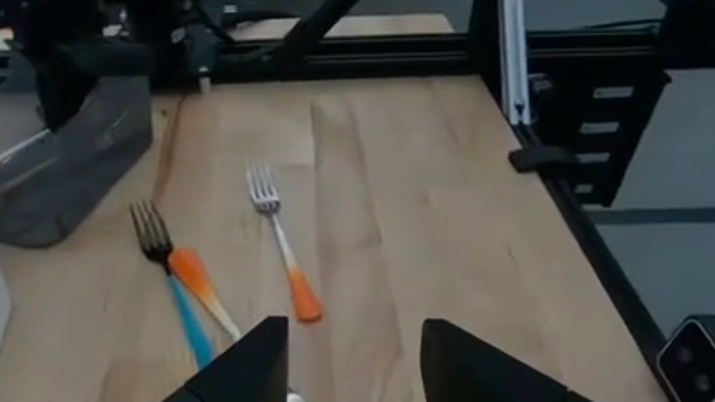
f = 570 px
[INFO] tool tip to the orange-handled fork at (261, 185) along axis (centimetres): 38
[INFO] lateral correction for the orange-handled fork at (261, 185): left
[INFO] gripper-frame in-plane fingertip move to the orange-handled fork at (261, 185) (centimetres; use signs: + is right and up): (-6, -6)
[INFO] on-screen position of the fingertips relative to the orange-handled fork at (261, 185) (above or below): below
